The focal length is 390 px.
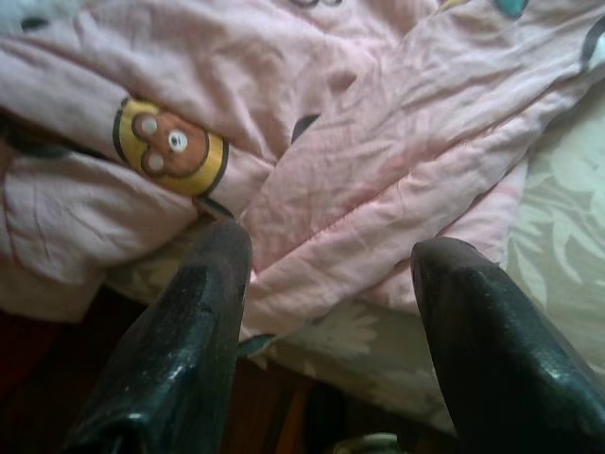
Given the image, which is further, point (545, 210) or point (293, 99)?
point (545, 210)

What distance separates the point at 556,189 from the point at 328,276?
20.8 cm

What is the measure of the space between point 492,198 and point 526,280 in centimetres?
7.2

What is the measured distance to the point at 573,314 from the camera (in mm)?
283

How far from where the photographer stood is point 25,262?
0.237 m

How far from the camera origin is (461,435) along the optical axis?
75 millimetres

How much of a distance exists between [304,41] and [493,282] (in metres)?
0.238

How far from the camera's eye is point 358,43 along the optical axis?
0.279 meters

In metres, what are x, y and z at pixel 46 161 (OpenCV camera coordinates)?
(-0.161, -0.040, 0.233)

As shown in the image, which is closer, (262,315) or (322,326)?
(262,315)

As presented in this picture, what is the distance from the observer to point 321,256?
0.235 m

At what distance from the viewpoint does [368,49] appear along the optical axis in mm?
279

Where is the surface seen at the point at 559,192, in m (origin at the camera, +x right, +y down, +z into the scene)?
(0.200, -0.028, 0.305)

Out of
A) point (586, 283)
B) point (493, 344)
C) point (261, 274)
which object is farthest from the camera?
point (586, 283)

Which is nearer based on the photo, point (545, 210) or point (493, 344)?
point (493, 344)

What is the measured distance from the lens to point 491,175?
25.3cm

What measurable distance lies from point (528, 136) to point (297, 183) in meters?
0.163

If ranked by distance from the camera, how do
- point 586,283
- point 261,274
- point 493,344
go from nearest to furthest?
point 493,344 → point 261,274 → point 586,283

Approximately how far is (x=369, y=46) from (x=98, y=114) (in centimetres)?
19.0

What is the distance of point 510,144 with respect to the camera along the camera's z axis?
255 mm

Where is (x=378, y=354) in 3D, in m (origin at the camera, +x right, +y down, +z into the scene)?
(0.054, 0.097, 0.293)

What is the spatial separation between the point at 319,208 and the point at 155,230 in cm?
10.9

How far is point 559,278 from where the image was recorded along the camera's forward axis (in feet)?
0.940
